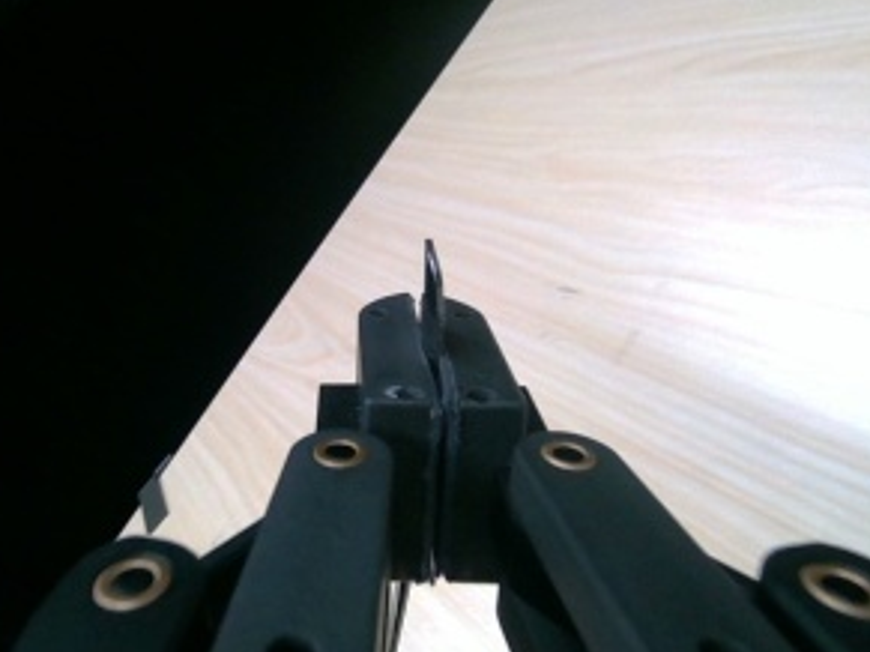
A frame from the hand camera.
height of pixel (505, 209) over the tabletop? 0.0 cm.
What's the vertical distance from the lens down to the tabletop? 25.6 cm.
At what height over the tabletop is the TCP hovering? 18.2 cm.
